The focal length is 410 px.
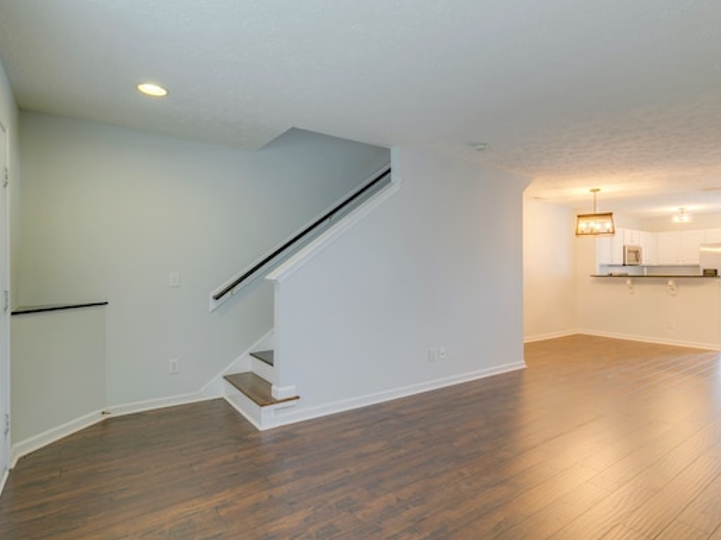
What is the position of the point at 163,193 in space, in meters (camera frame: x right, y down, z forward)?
(-1.80, -0.70, 3.88)

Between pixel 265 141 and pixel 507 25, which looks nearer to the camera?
pixel 507 25

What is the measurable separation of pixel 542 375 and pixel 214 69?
454 cm

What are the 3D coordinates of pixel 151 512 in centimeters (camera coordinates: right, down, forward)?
(-108, 127, 222)

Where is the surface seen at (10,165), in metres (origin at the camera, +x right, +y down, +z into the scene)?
(-2.30, -0.69, 2.85)

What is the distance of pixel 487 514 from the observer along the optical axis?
2.10m

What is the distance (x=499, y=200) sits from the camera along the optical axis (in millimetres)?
4918

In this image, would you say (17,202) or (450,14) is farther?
(17,202)

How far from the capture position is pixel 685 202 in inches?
273

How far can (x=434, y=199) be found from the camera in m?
4.35

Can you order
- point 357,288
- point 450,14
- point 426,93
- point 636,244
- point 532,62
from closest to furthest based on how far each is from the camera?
point 450,14
point 532,62
point 426,93
point 357,288
point 636,244

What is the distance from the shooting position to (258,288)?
14.4ft

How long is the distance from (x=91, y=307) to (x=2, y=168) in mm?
1305

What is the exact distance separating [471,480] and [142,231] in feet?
10.9

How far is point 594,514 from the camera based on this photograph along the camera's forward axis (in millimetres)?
2059

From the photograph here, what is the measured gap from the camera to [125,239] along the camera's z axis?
12.2ft

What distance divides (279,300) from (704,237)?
9400mm

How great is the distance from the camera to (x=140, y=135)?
376 centimetres

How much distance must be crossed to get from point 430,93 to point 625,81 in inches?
47.8

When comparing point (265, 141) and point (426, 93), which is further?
point (265, 141)

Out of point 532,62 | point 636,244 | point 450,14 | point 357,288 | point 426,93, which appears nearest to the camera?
point 450,14

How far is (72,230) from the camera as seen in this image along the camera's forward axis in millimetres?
3503

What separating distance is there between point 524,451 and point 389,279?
74.4 inches
